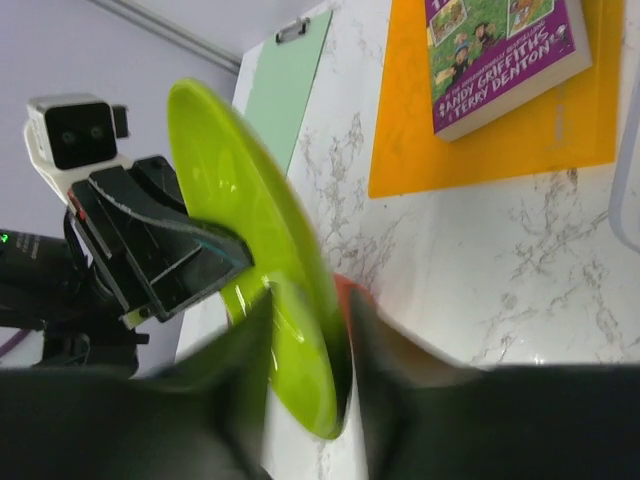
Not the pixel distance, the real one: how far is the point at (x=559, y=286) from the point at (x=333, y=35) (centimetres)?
About 48.6 cm
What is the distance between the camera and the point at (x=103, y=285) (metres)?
About 0.278 m
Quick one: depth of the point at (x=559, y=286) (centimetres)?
About 28.4 cm
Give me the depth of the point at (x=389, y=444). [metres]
About 0.061 m
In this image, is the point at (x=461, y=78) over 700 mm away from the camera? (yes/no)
No
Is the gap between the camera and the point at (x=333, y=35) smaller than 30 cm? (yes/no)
No
